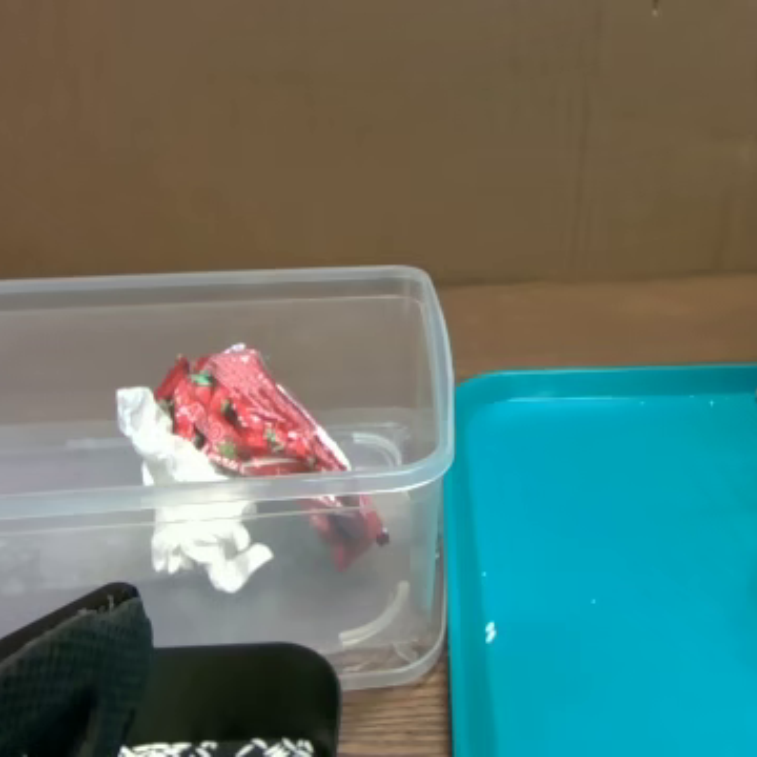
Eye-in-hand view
Please estimate the fingertips' distance from the large teal plastic tray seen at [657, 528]. No need to be exact. Don't use digits.

Twenty-seven centimetres

